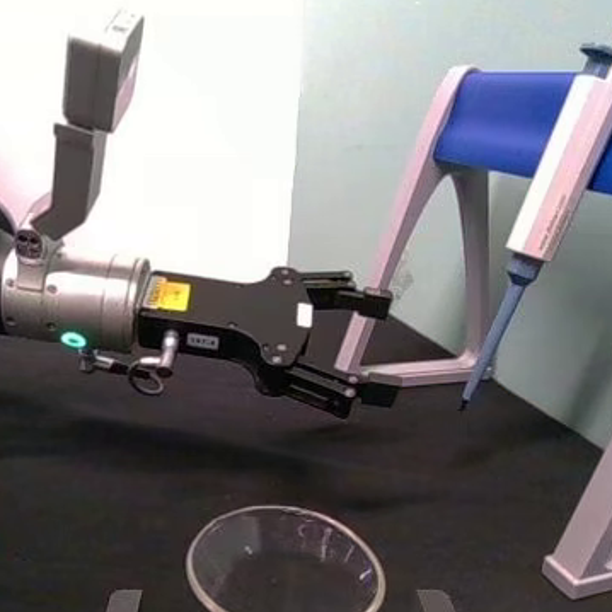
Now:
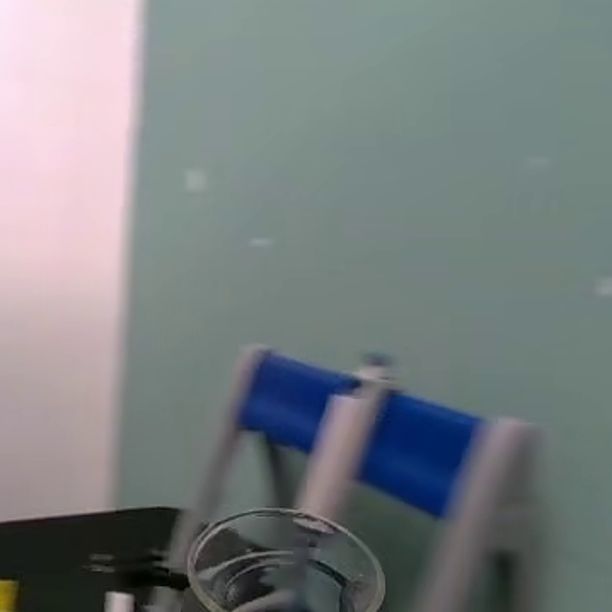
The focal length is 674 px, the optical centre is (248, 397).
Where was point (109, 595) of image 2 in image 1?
[294, 307]
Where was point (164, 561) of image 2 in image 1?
[355, 283]
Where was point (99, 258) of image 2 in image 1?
[272, 28]
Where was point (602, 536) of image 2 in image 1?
out of view
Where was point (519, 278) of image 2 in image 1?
out of view
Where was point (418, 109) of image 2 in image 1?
out of view
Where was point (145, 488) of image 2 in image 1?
hidden
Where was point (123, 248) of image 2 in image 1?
[299, 15]
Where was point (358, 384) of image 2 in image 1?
[609, 58]
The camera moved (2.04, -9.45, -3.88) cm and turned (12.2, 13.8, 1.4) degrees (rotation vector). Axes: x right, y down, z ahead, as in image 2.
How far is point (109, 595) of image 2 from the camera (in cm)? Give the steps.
Same point in image 1: (294, 307)
Lens distortion: small
With the camera's turn undone = (294, 307) rotated by (-12.2, -13.8, -1.4) degrees = (130, 453)
Parallax in y = 453 − 595 = -142 px
Pixels from centre = 453 − 397 = 56 px
Depth = (focal length × move down − pixels from centre × move ahead) / parallax = (674 × (-9.45) − 56 × (-3.88)) / (-142) = (-6369.3 − (-217.28)) / (-142) = -6152.02 / (-142) = 43.3 cm
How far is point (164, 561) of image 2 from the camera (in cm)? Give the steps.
Same point in image 1: (355, 283)
Lens distortion: small
With the camera's turn undone = (355, 283) rotated by (-12.2, -13.8, -1.4) degrees = (190, 428)
Parallax in y = 428 − 561 = -133 px
Pixels from centre = 428 − 397 = 31 px
Depth = (focal length × move down − pixels from centre × move ahead) / parallax = (674 × (-9.45) − 31 × (-3.88)) / (-133) = (-6369.3 − (-120.28)) / (-133) = -6249.02 / (-133) = 47.0 cm
